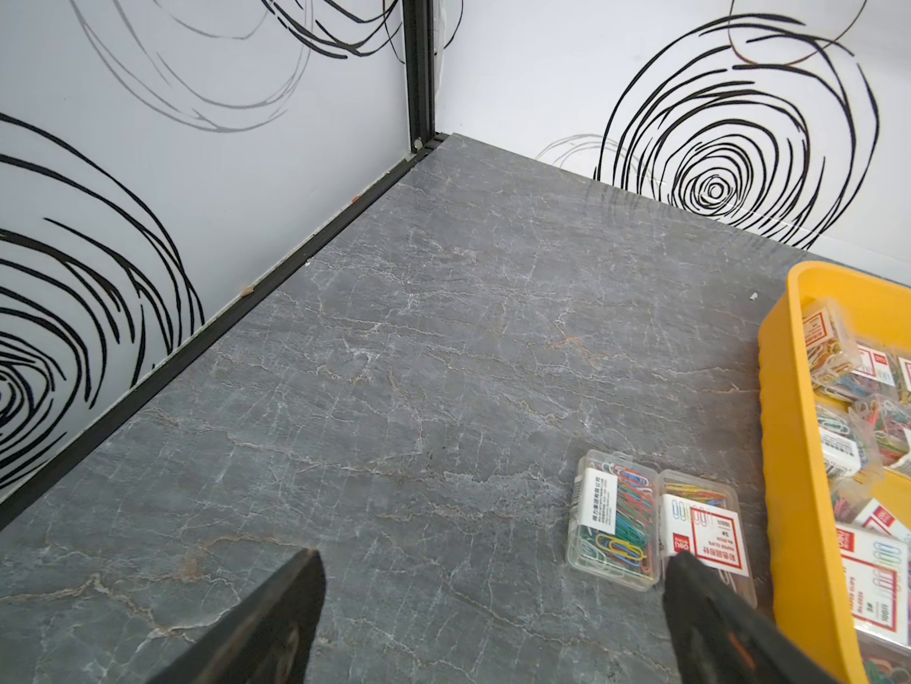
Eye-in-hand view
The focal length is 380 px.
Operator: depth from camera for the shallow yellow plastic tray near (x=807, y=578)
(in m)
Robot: 0.201
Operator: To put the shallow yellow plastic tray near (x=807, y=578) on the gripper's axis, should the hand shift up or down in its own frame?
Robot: down
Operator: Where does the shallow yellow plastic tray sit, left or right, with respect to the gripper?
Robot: right
